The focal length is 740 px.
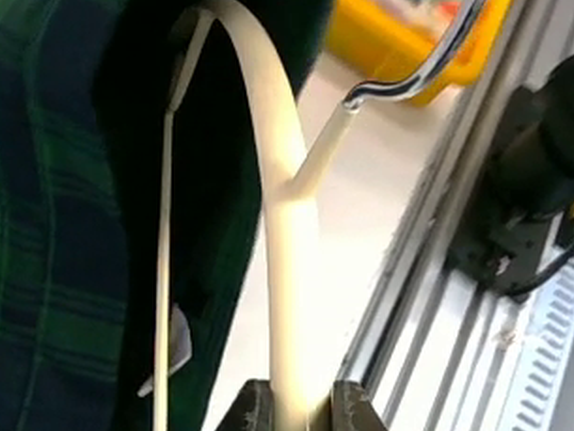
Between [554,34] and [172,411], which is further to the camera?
[554,34]

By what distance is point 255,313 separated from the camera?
1.504ft

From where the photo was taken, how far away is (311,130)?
539 mm

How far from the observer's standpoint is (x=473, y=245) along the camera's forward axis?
53.9cm

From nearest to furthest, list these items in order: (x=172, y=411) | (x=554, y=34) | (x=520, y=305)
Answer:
(x=172, y=411) < (x=520, y=305) < (x=554, y=34)

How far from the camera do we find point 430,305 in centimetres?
51.3

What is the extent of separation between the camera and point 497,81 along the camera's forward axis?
2.132 feet

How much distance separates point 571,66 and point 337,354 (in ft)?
0.773

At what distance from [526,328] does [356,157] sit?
0.177 meters

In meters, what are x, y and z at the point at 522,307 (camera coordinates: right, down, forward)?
(0.173, 0.067, 0.534)

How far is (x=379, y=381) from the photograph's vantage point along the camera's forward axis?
469 mm

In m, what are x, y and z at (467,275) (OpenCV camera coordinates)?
(0.131, 0.044, 0.532)

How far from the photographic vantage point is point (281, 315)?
13.9 cm

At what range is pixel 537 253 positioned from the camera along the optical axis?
549mm

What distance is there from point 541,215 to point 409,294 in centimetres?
13.0

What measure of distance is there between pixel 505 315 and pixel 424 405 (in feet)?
0.338

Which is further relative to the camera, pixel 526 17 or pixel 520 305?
pixel 526 17

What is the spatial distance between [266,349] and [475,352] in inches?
6.13

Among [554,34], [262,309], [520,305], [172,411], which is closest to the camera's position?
[172,411]

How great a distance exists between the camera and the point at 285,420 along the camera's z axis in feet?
0.412

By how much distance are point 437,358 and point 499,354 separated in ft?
0.172

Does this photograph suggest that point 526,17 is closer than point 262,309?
No

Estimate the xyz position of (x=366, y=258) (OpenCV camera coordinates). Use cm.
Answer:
(5.4, 3.0, 51.0)
